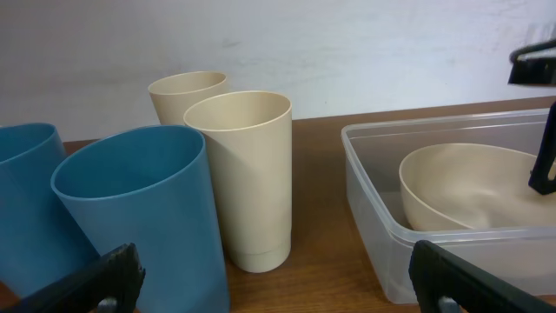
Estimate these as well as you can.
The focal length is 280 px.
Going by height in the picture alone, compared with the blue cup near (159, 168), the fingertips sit lower.
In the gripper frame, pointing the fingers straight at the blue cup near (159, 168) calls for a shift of 10.3 centimetres to the left and 4.3 centimetres down.
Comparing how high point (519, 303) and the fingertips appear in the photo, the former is lower.
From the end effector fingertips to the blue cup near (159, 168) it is 18.1 centimetres.
